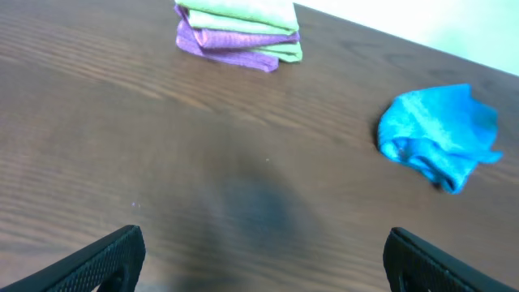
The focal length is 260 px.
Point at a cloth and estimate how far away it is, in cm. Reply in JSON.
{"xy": [439, 126], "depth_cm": 40.1}
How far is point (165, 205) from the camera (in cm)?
25.0
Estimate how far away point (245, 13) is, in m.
0.338
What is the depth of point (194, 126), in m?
0.310
